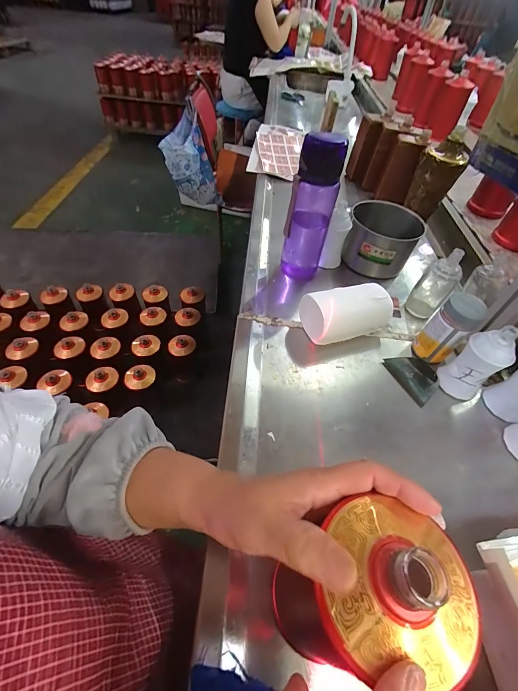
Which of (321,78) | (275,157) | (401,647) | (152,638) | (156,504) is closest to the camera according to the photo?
(401,647)

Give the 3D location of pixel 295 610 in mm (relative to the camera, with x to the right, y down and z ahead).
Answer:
(28, 202, 240)

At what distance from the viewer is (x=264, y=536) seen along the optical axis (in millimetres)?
177

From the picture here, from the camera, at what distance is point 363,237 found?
591 millimetres

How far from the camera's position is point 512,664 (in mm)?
259

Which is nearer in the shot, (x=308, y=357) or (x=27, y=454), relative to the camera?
(x=27, y=454)

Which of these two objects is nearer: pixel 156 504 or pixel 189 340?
pixel 156 504

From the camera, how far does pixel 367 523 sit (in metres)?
0.182

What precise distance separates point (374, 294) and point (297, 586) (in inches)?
15.04

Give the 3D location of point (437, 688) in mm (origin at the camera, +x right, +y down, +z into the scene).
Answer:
(82, 157, 145)

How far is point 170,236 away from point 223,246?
339 mm

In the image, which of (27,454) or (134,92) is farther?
(134,92)

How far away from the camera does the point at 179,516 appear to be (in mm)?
225

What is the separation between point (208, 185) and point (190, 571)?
1.164 m

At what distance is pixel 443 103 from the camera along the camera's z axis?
1144 mm

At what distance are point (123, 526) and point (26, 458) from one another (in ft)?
0.304

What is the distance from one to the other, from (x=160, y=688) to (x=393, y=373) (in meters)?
0.423

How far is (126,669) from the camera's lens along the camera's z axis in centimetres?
23.5

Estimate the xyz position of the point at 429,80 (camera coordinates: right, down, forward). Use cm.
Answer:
(62.9, -97.3, 115.7)

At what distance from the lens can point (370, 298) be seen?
0.475 metres

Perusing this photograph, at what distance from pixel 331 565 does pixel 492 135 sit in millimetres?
402

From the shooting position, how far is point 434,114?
1192 mm

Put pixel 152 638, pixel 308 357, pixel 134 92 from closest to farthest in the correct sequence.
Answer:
pixel 152 638, pixel 308 357, pixel 134 92
